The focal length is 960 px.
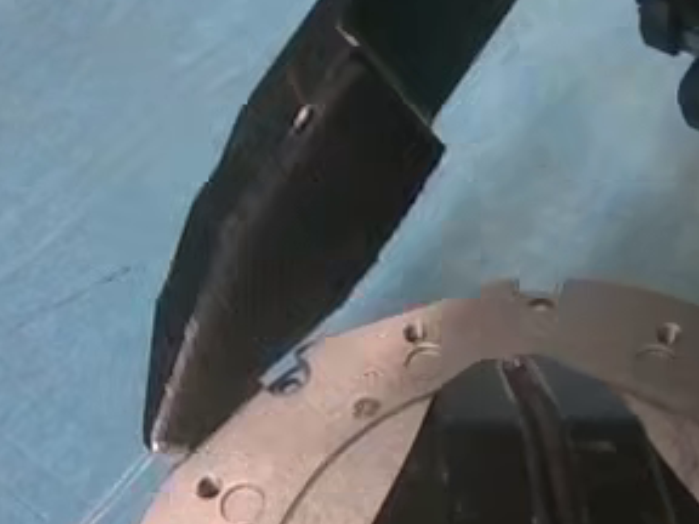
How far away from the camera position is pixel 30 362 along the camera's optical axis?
18.1 centimetres

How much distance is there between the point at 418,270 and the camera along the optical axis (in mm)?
176

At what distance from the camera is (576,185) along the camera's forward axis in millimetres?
181

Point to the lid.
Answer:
(357, 520)

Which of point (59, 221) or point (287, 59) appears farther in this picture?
point (59, 221)

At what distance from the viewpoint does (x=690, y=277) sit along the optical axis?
0.165 m

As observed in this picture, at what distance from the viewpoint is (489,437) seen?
0.078 m

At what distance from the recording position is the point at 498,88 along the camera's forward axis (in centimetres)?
20.0

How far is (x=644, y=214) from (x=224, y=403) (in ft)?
0.300

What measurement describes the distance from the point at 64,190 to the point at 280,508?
11.4cm

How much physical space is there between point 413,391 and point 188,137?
10.6cm

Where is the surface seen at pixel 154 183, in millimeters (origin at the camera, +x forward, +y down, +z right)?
(203, -16, -40)

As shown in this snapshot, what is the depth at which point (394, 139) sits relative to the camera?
11.6 centimetres

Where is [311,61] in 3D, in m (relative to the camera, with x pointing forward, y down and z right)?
(0.112, -0.023, -0.004)

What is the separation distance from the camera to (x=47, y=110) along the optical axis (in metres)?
0.223

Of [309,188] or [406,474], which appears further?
[309,188]

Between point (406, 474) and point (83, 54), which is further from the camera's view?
point (83, 54)

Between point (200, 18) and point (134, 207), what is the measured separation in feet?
0.190
